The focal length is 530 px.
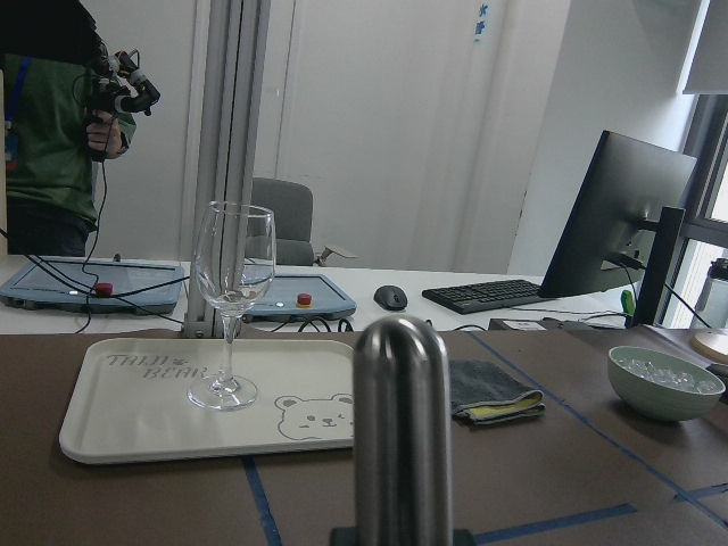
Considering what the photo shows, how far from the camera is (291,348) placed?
0.679m

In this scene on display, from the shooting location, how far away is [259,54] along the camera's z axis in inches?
23.16

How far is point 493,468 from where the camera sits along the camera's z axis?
50.1cm

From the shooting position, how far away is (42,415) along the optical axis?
1.534 feet

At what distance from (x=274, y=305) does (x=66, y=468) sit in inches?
25.72

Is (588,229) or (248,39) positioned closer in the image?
(248,39)

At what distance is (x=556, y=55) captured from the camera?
2219mm

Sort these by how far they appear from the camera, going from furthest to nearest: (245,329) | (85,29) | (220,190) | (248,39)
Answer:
(85,29), (245,329), (220,190), (248,39)

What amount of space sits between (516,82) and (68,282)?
2.089 meters

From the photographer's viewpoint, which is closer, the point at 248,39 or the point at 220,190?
the point at 248,39

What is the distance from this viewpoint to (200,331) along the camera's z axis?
0.661 metres

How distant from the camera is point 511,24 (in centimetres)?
243.0

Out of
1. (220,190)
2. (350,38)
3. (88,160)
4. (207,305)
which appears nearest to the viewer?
(220,190)

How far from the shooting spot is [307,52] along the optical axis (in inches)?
98.90

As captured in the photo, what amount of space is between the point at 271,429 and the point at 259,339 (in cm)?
21.5

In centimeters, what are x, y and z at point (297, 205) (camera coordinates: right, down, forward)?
(-29.3, -30.9, 230.8)

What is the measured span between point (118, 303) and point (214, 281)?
1.851ft

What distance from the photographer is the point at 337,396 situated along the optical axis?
58.0 cm

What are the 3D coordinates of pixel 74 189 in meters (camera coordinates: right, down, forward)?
(-0.793, -0.238, 1.445)

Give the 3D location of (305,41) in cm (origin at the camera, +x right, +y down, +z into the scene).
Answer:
(-27.9, -110.6, 249.3)

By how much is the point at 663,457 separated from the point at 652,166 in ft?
2.330

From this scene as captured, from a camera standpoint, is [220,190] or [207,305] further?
[207,305]

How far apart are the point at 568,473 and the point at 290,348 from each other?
13.79 inches
